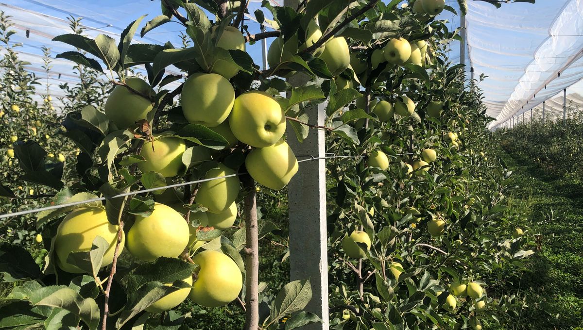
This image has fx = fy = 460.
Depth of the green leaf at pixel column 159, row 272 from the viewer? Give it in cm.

51

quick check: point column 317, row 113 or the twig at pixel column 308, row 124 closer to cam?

twig at pixel column 308, row 124

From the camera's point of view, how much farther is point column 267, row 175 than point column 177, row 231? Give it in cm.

11

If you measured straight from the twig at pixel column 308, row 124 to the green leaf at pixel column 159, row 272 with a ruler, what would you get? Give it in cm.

32

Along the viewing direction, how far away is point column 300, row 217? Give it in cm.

93

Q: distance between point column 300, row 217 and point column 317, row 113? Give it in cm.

21

